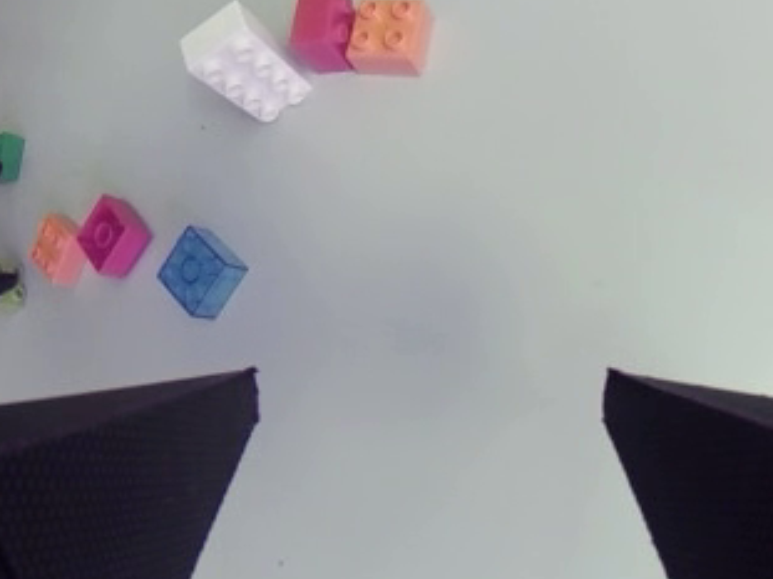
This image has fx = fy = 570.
Q: Determine the physical width of the orange square brick located at 391,33. In centimeters, please.
A: ~3.4 centimetres
Q: The small green brick located at 3,145 or the pink brick located at 115,234, farther from camera?
A: The small green brick
Q: Using depth, how far is the pink brick located at 115,234 from the blue brick located at 202,269 (centimeters)?
A: ~6.5 centimetres
